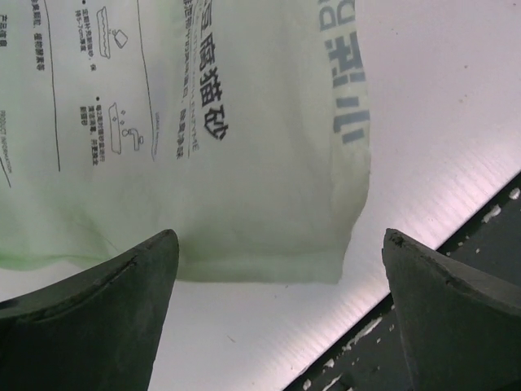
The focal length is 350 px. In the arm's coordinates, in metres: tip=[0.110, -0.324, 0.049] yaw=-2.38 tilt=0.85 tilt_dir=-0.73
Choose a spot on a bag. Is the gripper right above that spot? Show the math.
Bag: pixel (143, 116)
Spot straight below the gripper: (287, 227)
Error right in the image ≈ -0.073 m
Error up in the image ≈ 0.058 m
Image right, in the arm's axes = (cos(yaw), sin(yaw)) = (cos(-2.38), sin(-2.38)) = (-0.724, -0.690)
Image up, in the arm's axes = (-sin(yaw), cos(yaw)) = (0.690, -0.724)
Move = error right × image right + error up × image up = -0.073 × (-0.724, -0.690) + 0.058 × (0.690, -0.724) = (0.093, 0.008) m
Target = tip + move = (0.110, -0.324) + (0.093, 0.008) = (0.203, -0.316) m
Length of the move = √(0.093² + 0.008²) = 0.093 m
Lined up (within 0.02 m)? 0.093 ≥ 0.02, so no
